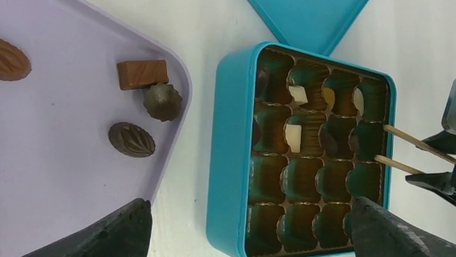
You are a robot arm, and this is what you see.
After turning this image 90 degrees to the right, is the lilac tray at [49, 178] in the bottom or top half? top
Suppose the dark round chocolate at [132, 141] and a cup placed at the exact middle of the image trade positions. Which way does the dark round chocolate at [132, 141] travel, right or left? right
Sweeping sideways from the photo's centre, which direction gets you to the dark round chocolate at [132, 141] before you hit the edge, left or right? left
